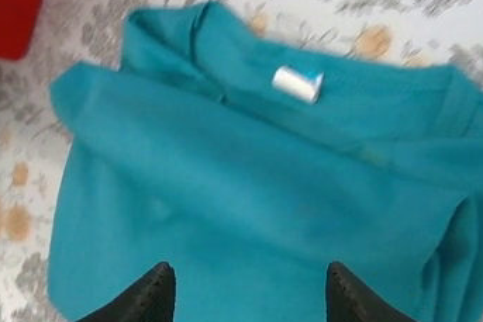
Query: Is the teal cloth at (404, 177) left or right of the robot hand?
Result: Should be right.
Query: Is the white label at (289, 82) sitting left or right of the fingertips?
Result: Right, as far as I can tell.
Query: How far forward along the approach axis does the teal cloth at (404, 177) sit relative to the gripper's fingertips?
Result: 8.3 cm in the pointing direction.
